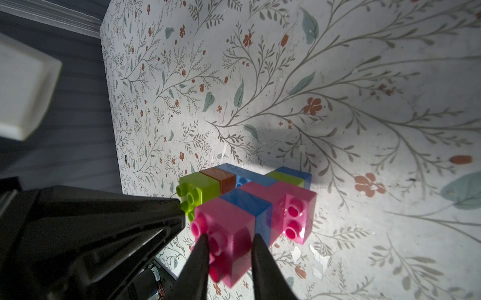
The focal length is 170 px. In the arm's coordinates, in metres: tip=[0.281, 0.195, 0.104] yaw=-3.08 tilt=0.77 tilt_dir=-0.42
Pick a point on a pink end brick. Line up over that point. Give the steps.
Pink end brick: pixel (223, 215)
Spot straight below the gripper: (234, 242)
Gap right in the image ≈ -0.005 m
Gap up in the image ≈ 0.014 m
Image right, in the arm's axes = (cos(yaw), sin(yaw)) = (cos(-3.08), sin(-3.08)) = (-0.998, -0.062)
Image up, in the arm's axes = (-sin(yaw), cos(yaw)) = (0.062, -0.998)
Move = gap right × image right + gap up × image up = -0.005 × (-0.998, -0.062) + 0.014 × (0.062, -0.998) = (0.006, -0.014) m
Goal = tip + move = (0.281, 0.195) + (0.006, -0.014) = (0.287, 0.181) m
Length of the move = √(0.006² + (-0.014)²) = 0.015 m
Lined up already (within 0.02 m)? 0.015 < 0.02, so yes
